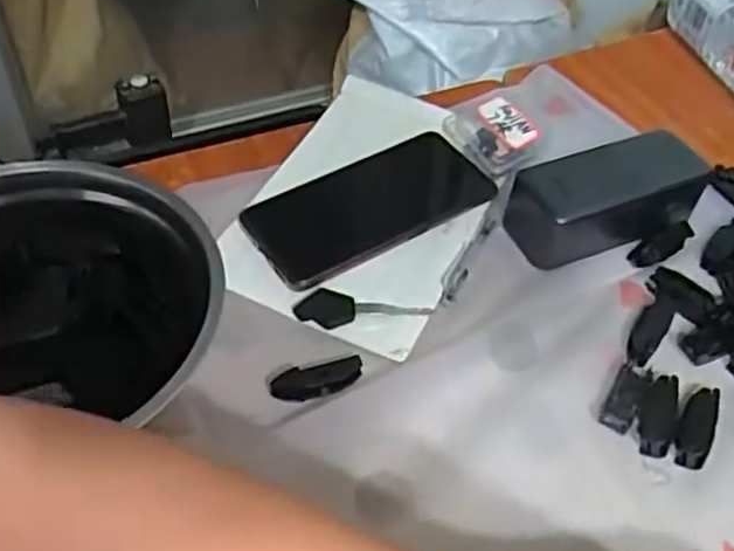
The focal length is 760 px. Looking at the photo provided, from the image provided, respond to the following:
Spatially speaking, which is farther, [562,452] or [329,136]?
[329,136]

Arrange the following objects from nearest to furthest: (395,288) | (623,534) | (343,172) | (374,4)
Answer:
(623,534)
(395,288)
(343,172)
(374,4)

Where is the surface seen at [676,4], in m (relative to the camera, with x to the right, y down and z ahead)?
(0.270, -0.237, 0.657)

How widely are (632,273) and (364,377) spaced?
197 mm

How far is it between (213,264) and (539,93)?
0.323 m

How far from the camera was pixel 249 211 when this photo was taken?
1.656ft

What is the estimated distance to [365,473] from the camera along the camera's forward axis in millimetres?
396

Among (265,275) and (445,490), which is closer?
(445,490)

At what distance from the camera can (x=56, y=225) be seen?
455 millimetres

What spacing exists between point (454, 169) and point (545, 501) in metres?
0.235

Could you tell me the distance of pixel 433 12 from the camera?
3.565 feet

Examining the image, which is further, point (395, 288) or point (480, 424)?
point (395, 288)

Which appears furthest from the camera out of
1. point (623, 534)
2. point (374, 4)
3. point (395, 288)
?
point (374, 4)

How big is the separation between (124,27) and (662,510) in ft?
4.307

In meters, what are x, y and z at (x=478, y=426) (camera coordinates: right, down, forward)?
(0.061, 0.082, 0.417)

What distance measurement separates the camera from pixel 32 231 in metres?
0.450

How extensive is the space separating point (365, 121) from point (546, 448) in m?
0.269

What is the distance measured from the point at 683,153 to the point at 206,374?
1.113 feet

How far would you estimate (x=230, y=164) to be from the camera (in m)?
0.555

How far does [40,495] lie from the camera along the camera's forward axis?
0.224 metres

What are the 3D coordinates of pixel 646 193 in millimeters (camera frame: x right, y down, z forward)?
(181, -53, 490)

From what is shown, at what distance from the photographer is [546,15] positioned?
1.088m

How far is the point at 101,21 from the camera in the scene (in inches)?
53.46
